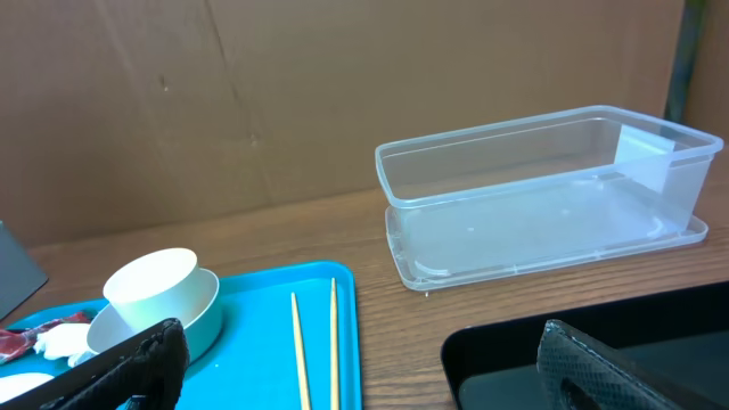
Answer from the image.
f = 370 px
**Please estimate the fingertips' distance from the black tray located at 666,326. In centimetres, please. Answer in JSON.**
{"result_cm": 29.7}

**What's the approach distance from the fingertips to the white cup located at 153,294 in centimetres? Answer in JSON.**
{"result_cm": 17.1}

**How far should you strafe to line up with the white cup located at 153,294 in centimetres? Answer in JSON. Use signs: + is right.**
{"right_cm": -17.2}

